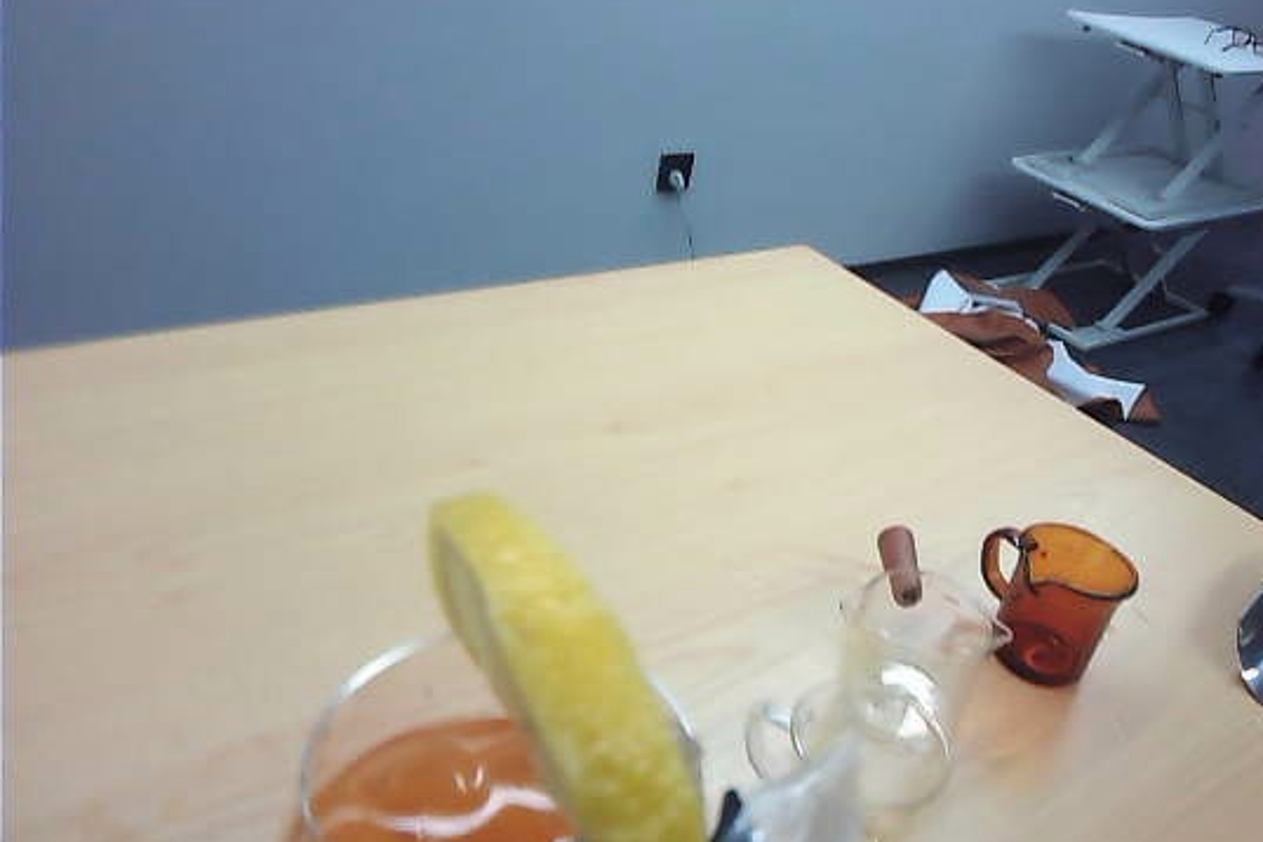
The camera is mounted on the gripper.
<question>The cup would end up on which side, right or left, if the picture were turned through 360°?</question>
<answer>Right.</answer>
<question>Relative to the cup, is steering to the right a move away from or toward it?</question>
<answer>Toward.</answer>
